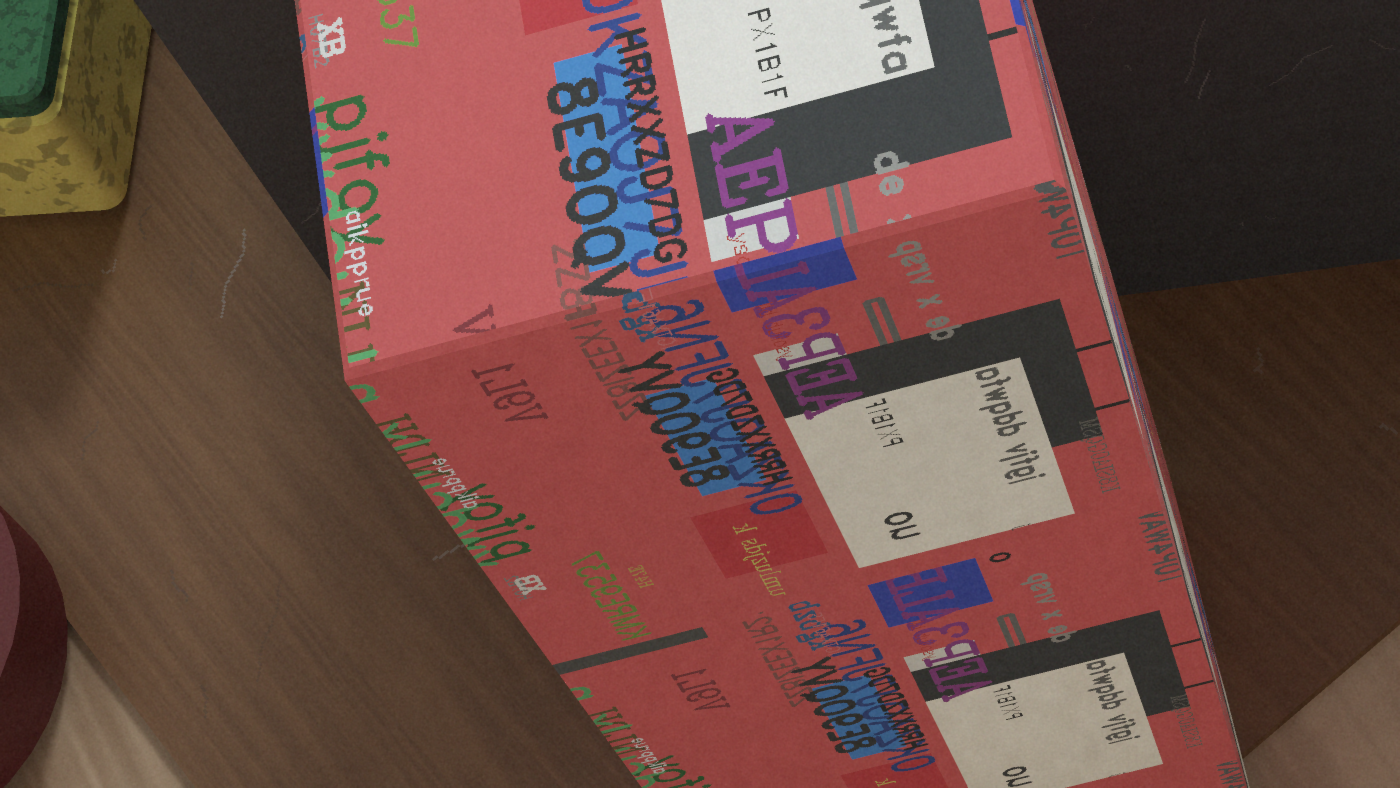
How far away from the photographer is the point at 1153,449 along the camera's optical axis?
44.3cm

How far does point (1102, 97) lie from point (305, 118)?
0.365 ft

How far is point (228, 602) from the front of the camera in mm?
566

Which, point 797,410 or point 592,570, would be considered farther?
point 592,570

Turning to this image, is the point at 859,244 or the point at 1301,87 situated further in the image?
the point at 1301,87

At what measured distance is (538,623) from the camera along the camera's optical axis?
1.284 feet

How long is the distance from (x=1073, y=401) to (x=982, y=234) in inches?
1.49

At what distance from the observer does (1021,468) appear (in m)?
0.38

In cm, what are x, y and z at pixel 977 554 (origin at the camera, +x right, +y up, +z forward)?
(3.0, -1.8, 39.4)

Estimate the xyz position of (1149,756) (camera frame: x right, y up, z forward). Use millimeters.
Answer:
(57, -46, 455)

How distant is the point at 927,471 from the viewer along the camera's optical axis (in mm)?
375

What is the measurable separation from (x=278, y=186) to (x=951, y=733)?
5.53 inches

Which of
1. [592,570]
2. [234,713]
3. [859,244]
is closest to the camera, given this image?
[859,244]

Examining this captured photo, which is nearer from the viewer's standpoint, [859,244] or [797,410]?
[859,244]

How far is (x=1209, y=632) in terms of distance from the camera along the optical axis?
517mm

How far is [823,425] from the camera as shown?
1.187ft

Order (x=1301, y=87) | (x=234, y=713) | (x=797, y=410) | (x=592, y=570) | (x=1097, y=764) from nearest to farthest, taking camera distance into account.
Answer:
(x=797, y=410) < (x=592, y=570) < (x=1097, y=764) < (x=1301, y=87) < (x=234, y=713)

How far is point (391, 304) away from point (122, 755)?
238 mm

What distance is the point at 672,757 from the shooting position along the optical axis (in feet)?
1.41

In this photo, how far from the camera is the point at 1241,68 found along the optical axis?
1.622 ft

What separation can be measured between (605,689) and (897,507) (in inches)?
1.89

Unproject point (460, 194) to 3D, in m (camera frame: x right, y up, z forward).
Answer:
(-0.023, 0.019, 0.343)

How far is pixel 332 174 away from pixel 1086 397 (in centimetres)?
8.0
